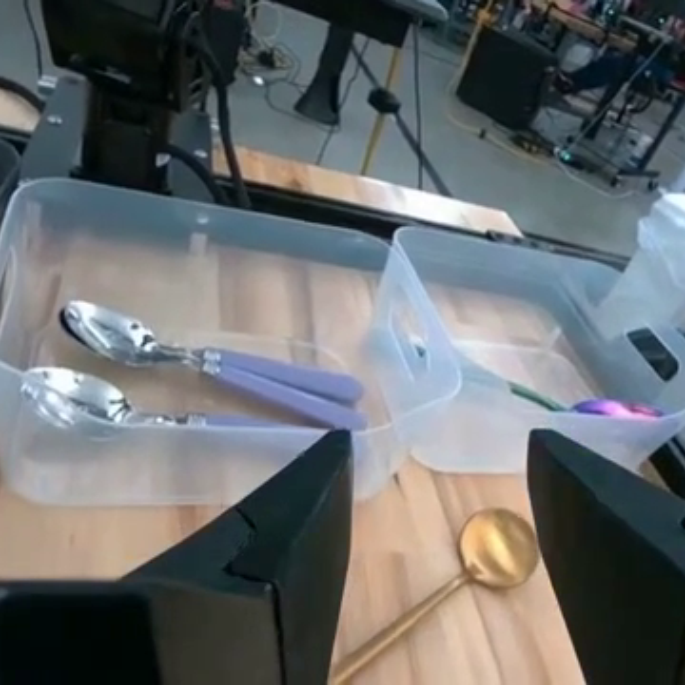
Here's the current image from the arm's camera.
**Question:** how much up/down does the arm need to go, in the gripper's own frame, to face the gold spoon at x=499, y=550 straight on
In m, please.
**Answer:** down 0.146 metres

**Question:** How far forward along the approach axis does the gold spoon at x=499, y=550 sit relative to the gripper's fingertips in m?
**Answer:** 0.153 metres

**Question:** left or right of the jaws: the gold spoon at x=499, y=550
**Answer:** right

